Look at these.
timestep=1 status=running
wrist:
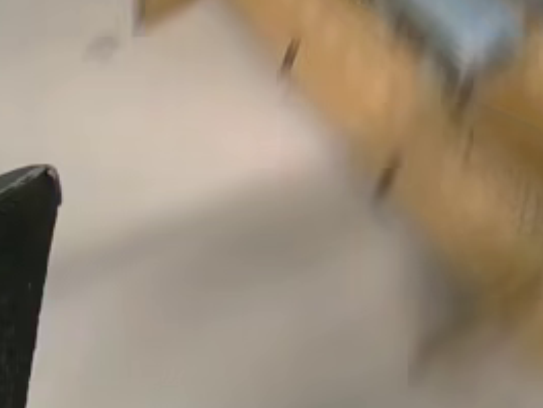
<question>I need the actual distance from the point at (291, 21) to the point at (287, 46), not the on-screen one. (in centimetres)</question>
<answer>1</answer>
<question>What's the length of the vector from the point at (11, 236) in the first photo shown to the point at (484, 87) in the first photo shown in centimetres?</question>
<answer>17</answer>
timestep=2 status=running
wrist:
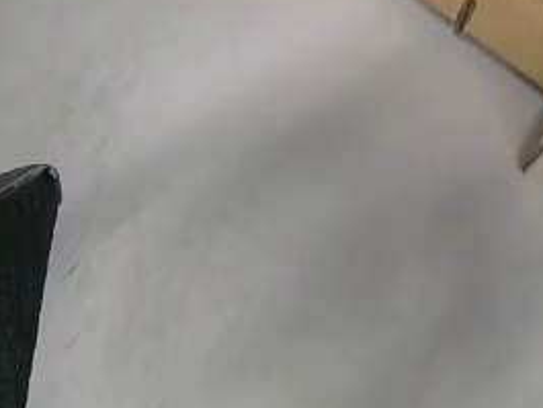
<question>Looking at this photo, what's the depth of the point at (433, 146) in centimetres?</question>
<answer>25</answer>
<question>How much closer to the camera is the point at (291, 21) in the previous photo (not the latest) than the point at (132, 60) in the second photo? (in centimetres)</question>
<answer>4</answer>
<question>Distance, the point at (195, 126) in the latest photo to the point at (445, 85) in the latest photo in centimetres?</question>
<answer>8</answer>
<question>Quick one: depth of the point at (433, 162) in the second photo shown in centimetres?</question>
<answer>25</answer>
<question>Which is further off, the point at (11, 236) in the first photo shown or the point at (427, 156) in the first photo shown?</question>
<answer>point at (427, 156) in the first photo shown</answer>
